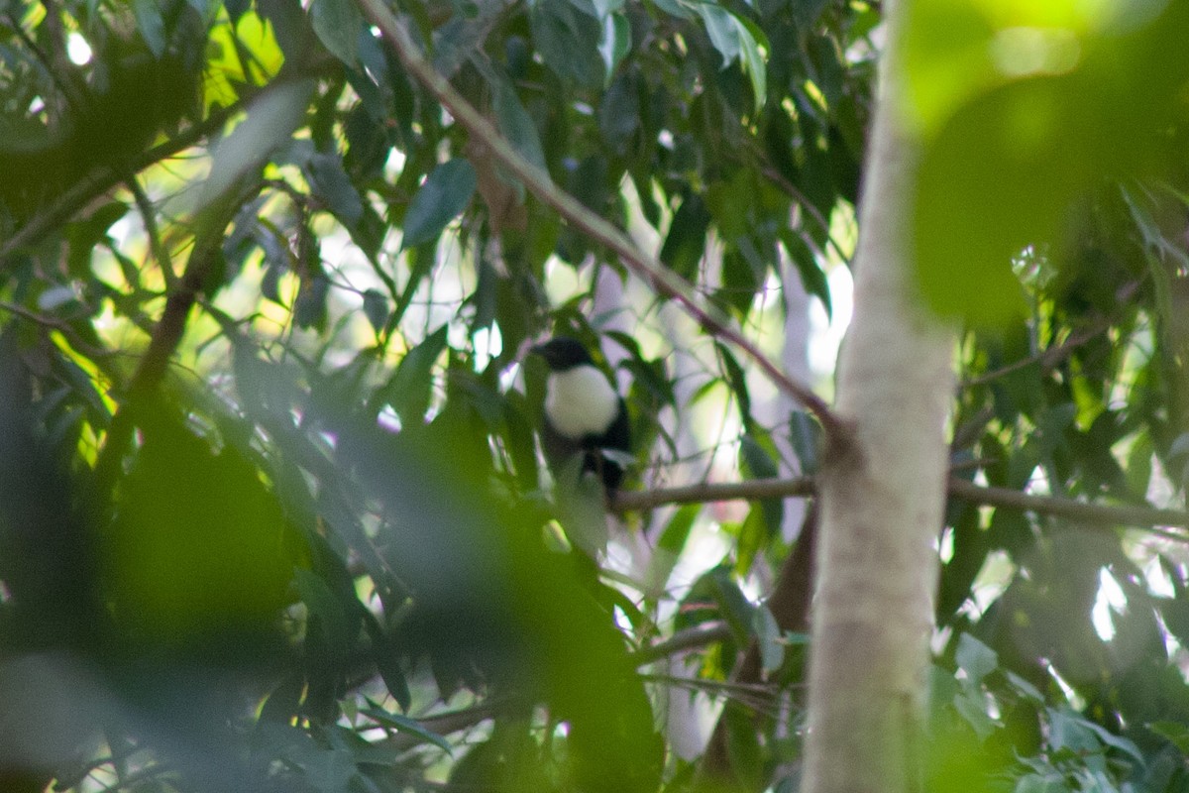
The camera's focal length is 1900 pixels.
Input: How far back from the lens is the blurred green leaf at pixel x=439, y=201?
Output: 175.7 cm
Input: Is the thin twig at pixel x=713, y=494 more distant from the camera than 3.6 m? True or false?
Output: false
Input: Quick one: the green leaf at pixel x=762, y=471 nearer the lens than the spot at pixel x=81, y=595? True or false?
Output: false
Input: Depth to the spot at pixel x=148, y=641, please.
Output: 96.5 cm
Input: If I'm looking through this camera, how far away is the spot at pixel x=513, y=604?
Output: 98.2 cm
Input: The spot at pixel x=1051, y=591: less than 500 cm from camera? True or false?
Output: true
